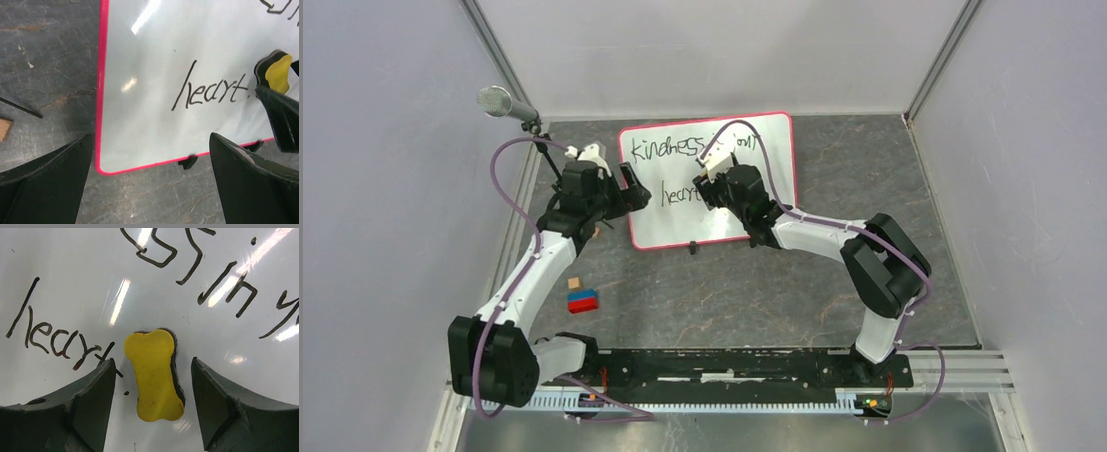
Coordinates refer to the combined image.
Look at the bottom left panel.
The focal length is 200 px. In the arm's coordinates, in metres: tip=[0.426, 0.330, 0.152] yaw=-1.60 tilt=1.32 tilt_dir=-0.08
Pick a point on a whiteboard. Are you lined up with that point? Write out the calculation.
Whiteboard: at (75, 280)
Where the gripper would land if it went straight down: (153, 363)
Error right in the picture ≈ -0.064 m
Error up in the picture ≈ 0.062 m
Picture right, in the arm's axes = (cos(yaw), sin(yaw)) = (cos(-1.60), sin(-1.60)) = (-0.029, -1.000)
Picture up, in the arm's axes = (-sin(yaw), cos(yaw)) = (1.000, -0.029)
Move = error right × picture right + error up × picture up = -0.064 × (-0.029, -1.000) + 0.062 × (1.000, -0.029) = (0.064, 0.062) m
New position = tip + move = (0.426, 0.330) + (0.064, 0.062) = (0.490, 0.392) m
Distance to move = √(0.064² + 0.062²) = 0.089 m
Lined up (within 0.02 m)? 0.089 ≥ 0.02, so no
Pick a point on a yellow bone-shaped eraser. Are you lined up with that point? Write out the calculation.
Yellow bone-shaped eraser: at (155, 377)
Where the gripper would land if it went straight down: (153, 363)
Error right in the picture ≈ 0.001 m
Error up in the picture ≈ -0.010 m
Picture right, in the arm's axes = (cos(yaw), sin(yaw)) = (cos(-1.60), sin(-1.60)) = (-0.029, -1.000)
Picture up, in the arm's axes = (-sin(yaw), cos(yaw)) = (1.000, -0.029)
Move = error right × picture right + error up × picture up = 0.001 × (-0.029, -1.000) + (-0.010) × (1.000, -0.029) = (-0.010, -0.001) m
New position = tip + move = (0.426, 0.330) + (-0.010, -0.001) = (0.416, 0.329) m
Distance to move = √((-0.010)² + (-0.001)²) = 0.010 m
Lined up (within 0.02 m)? 0.010 < 0.02, so yes
